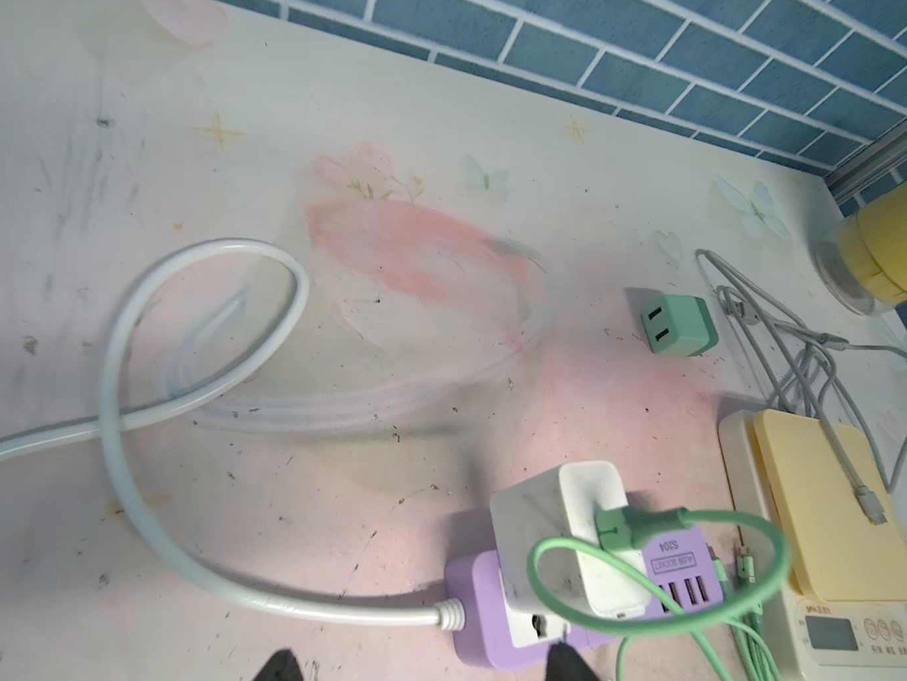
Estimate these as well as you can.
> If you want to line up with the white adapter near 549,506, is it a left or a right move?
Right!
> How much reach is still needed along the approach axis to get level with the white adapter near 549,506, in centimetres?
Approx. 7.7 cm.
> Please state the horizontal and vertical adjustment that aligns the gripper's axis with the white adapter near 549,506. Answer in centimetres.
Right 5.0 cm / down 2.6 cm.
